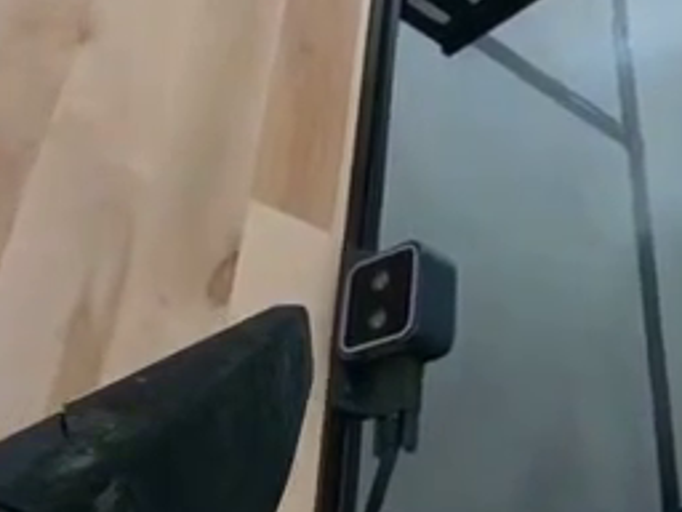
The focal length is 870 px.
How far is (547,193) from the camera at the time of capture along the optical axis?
1896 millimetres

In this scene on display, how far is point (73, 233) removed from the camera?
35.0 centimetres

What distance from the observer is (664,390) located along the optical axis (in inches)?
75.76

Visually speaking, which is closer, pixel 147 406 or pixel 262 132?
pixel 147 406

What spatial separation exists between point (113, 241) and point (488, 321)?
133.2cm

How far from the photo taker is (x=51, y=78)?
36.4 cm

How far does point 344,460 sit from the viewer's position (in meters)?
0.387

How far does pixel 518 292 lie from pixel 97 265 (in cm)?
143.4

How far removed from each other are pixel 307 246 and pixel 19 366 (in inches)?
5.36

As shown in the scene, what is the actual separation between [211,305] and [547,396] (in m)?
1.390

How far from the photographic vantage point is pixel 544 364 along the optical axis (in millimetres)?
1693

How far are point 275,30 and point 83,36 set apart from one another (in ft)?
0.336

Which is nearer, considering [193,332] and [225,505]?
[225,505]

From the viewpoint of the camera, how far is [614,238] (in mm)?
1999

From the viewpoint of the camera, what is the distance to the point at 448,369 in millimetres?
1528

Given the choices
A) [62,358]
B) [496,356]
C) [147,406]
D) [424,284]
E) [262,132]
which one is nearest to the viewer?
[147,406]

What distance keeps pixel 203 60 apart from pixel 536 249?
4.810ft

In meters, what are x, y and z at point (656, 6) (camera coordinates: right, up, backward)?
(1.022, 0.812, -2.633)

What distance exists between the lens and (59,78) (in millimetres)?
367

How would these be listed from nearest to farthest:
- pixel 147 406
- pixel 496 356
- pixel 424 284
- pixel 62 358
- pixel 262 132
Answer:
pixel 147 406 < pixel 62 358 < pixel 424 284 < pixel 262 132 < pixel 496 356

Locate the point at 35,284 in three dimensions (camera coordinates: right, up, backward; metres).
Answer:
(-0.105, -0.009, -0.335)

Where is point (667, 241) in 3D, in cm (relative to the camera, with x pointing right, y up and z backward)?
(85.0, 3.3, -215.2)

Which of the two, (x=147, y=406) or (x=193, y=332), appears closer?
(x=147, y=406)
